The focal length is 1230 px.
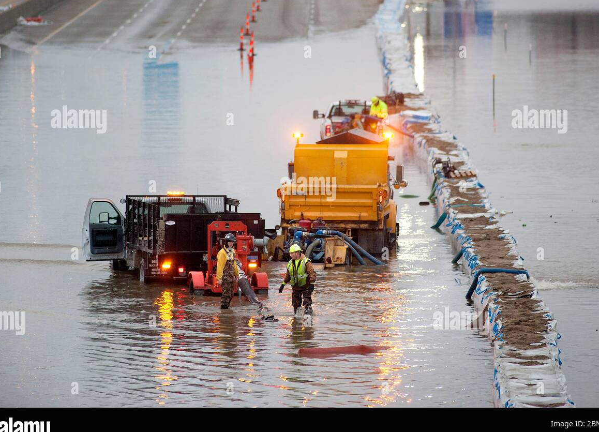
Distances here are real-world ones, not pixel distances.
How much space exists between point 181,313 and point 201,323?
94 centimetres

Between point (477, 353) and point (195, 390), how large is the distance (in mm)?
5222

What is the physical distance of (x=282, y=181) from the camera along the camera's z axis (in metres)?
29.6

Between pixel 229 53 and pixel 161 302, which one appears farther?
pixel 229 53

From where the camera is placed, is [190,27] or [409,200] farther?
[190,27]

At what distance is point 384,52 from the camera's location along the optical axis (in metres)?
66.8

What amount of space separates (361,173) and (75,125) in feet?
80.1

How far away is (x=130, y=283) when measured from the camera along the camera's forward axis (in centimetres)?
2674

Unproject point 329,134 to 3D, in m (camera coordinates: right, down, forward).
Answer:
(1.02, -2.77, 41.45)

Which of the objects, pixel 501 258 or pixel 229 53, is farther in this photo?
pixel 229 53

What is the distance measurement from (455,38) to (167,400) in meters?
62.4

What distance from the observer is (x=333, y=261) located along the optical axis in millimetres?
28156

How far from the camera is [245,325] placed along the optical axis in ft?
75.6

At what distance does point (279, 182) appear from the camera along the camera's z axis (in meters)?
38.5

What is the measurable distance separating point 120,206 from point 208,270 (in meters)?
11.4

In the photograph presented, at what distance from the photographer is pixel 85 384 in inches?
773

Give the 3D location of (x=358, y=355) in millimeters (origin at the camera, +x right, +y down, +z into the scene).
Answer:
(1023, 2402, 21159)

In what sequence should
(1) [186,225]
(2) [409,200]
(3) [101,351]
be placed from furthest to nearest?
(2) [409,200] → (1) [186,225] → (3) [101,351]

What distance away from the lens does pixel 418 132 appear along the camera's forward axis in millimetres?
45957

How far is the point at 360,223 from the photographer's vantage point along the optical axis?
2873 centimetres

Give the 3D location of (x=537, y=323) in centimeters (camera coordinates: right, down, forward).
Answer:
(421, 190, 2162)
